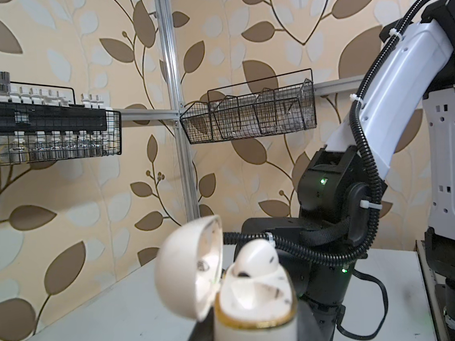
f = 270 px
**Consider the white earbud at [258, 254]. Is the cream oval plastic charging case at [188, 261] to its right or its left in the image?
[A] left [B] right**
A

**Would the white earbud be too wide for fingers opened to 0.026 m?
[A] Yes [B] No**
B

